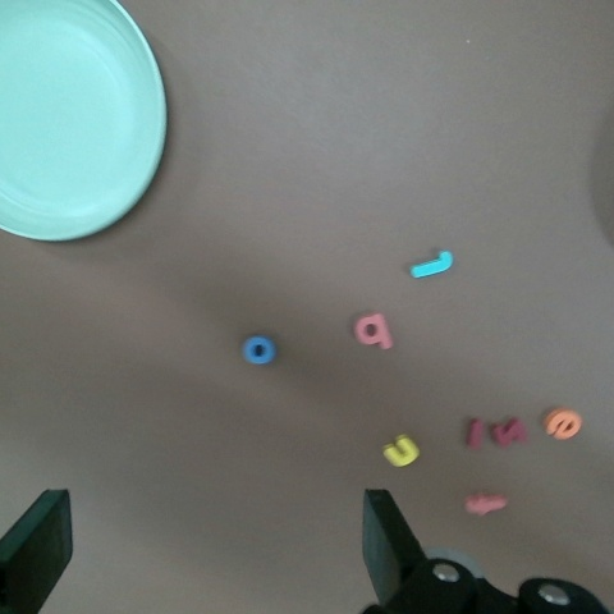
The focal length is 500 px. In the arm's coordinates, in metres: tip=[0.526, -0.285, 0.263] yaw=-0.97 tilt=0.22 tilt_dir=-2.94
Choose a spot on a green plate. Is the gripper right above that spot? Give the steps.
Green plate: at (39, 99)
Spot straight below the gripper: (264, 293)
Error right in the image ≈ -0.177 m
Error up in the image ≈ 0.160 m
Image right, in the arm's axes = (cos(yaw), sin(yaw)) = (cos(-0.97), sin(-0.97)) = (0.565, -0.825)
Image up, in the arm's axes = (-sin(yaw), cos(yaw)) = (0.825, 0.565)
Move = error right · image right + error up · image up = -0.177 · (0.565, -0.825) + 0.160 · (0.825, 0.565) = (0.032, 0.236) m
Target = tip + move = (0.526, -0.285) + (0.032, 0.236) = (0.558, -0.049) m
Distance to move = √(0.032² + 0.236²) = 0.238 m
Lined up (within 0.02 m)? 0.238 ≥ 0.02, so no
